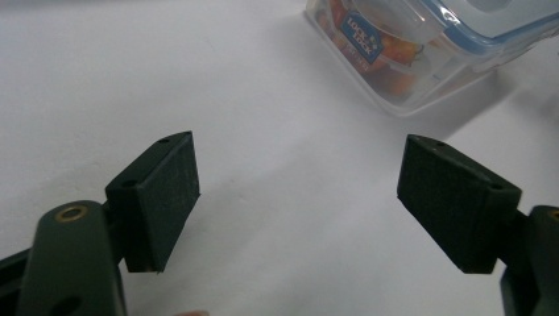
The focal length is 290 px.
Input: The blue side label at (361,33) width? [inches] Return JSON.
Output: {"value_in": 0.6}
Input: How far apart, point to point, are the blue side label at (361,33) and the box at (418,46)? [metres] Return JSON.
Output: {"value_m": 0.039}
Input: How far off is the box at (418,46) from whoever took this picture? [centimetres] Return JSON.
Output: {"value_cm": 15.3}
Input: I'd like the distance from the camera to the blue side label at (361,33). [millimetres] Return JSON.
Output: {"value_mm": 179}
